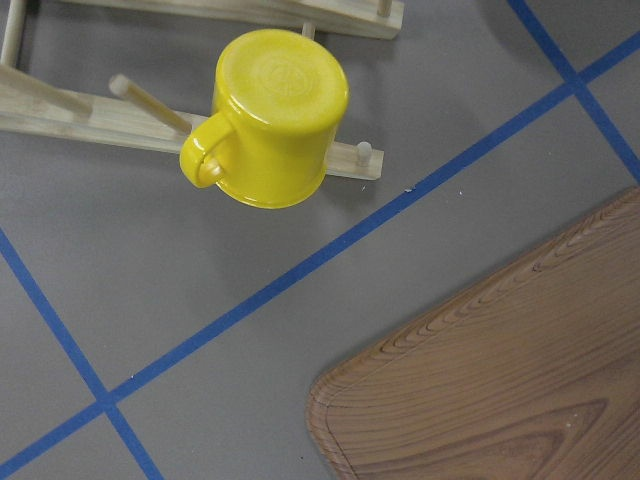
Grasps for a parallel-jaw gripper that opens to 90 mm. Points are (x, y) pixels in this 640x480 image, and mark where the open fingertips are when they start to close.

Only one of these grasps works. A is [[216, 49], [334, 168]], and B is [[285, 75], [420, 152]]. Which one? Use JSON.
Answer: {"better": "A", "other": "finger_hits_object"}

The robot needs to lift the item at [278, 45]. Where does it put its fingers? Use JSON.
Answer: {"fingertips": [[201, 91], [349, 156]]}

